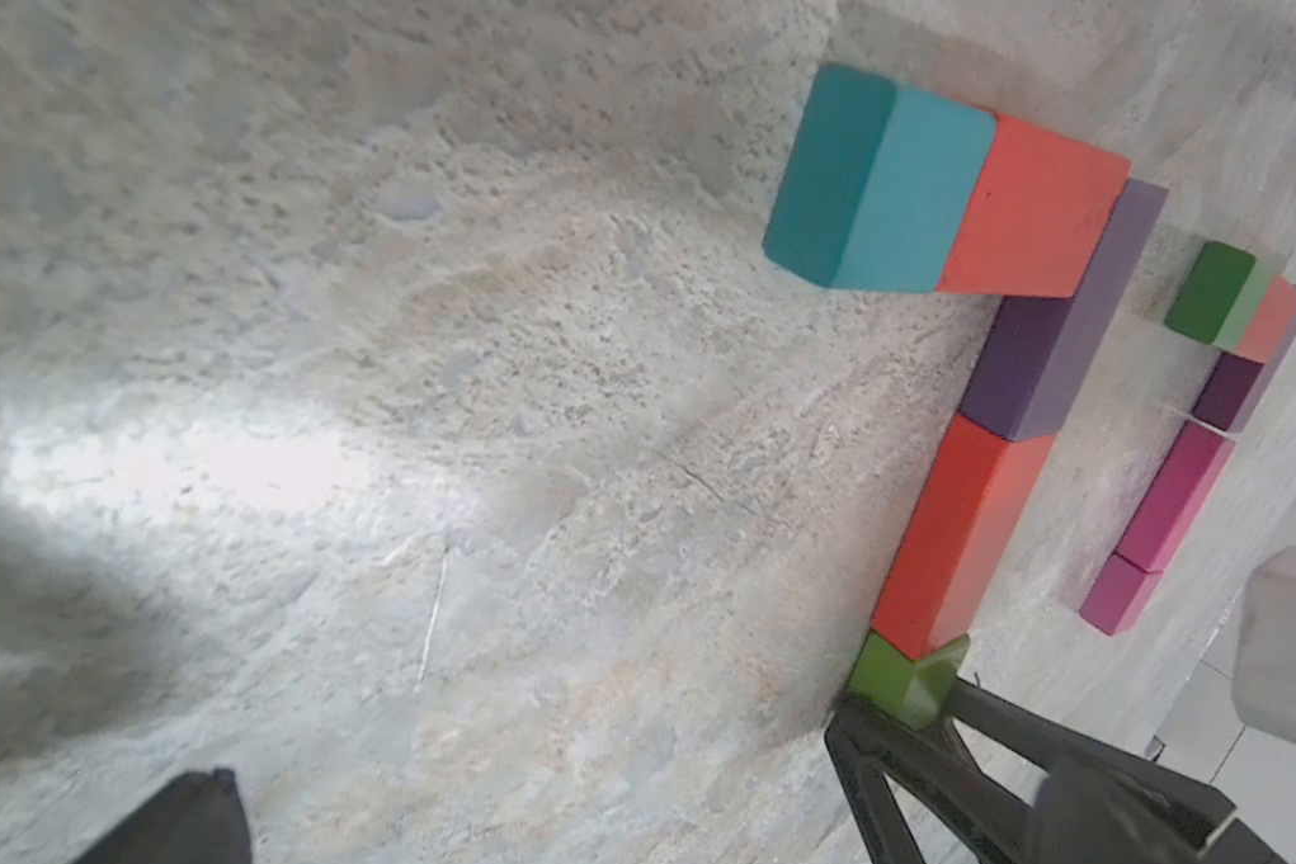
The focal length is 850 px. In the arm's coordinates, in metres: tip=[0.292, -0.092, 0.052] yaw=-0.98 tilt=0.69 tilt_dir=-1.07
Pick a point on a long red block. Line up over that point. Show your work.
Long red block: pixel (962, 538)
Spot straight below the gripper: (463, 581)
Error right in the picture ~ 0.120 m
Error up in the picture ~ -0.054 m, ignoring height (the point only appears above the landing spot because of the viewpoint)
Picture right, in the arm's axes = (cos(yaw), sin(yaw)) = (cos(-0.98), sin(-0.98)) = (0.557, -0.830)
Picture up, in the arm's axes = (-sin(yaw), cos(yaw)) = (0.830, 0.557)
Move = error right * picture right + error up * picture up = 0.120 * (0.557, -0.830) + (-0.054) * (0.830, 0.557) = (0.022, -0.130) m
Target = tip + move = (0.292, -0.092) + (0.022, -0.130) = (0.314, -0.222) m
Distance to move = sqrt(0.022**2 + (-0.130)**2) = 0.132 m
Lined up to begin with (within 0.02 m)? 0.132 >= 0.02, so no
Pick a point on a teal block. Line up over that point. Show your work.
Teal block: pixel (884, 203)
Spot straight below the gripper: (463, 581)
Error right in the picture ~ 0.066 m
Error up in the picture ~ 0.043 m
Picture right, in the arm's axes = (cos(yaw), sin(yaw)) = (cos(-0.98), sin(-0.98)) = (0.557, -0.830)
Picture up, in the arm's axes = (-sin(yaw), cos(yaw)) = (0.830, 0.557)
Move = error right * picture right + error up * picture up = 0.066 * (0.557, -0.830) + 0.043 * (0.830, 0.557) = (0.072, -0.031) m
Target = tip + move = (0.292, -0.092) + (0.072, -0.031) = (0.364, -0.123) m
Distance to move = sqrt(0.072**2 + (-0.031)**2) = 0.078 m
Lined up to begin with (within 0.02 m)? 0.078 >= 0.02, so no
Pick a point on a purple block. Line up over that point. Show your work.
Purple block: pixel (1042, 346)
Spot straight below the gripper: (463, 581)
Error right in the picture ~ 0.134 m
Error up in the picture ~ -0.008 m, ignoring height (the point only appears above the landing spot because of the viewpoint)
Picture right, in the arm's axes = (cos(yaw), sin(yaw)) = (cos(-0.98), sin(-0.98)) = (0.557, -0.830)
Picture up, in the arm's axes = (-sin(yaw), cos(yaw)) = (0.830, 0.557)
Move = error right * picture right + error up * picture up = 0.134 * (0.557, -0.830) + (-0.008) * (0.830, 0.557) = (0.068, -0.116) m
Target = tip + move = (0.292, -0.092) + (0.068, -0.116) = (0.360, -0.208) m
Distance to move = sqrt(0.068**2 + (-0.116)**2) = 0.134 m
Lined up to begin with (within 0.02 m)? 0.134 >= 0.02, so no
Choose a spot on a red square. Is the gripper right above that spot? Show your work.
Red square: pixel (1032, 208)
Spot straight below the gripper: (463, 581)
Error right in the picture ~ 0.109 m
Error up in the picture ~ 0.030 m
Picture right, in the arm's axes = (cos(yaw), sin(yaw)) = (cos(-0.98), sin(-0.98)) = (0.557, -0.830)
Picture up, in the arm's axes = (-sin(yaw), cos(yaw)) = (0.830, 0.557)
Move = error right * picture right + error up * picture up = 0.109 * (0.557, -0.830) + 0.030 * (0.830, 0.557) = (0.086, -0.074) m
Target = tip + move = (0.292, -0.092) + (0.086, -0.074) = (0.378, -0.166) m
Distance to move = sqrt(0.086**2 + (-0.074)**2) = 0.113 m
Lined up (within 0.02 m)? 0.113 >= 0.02, so no
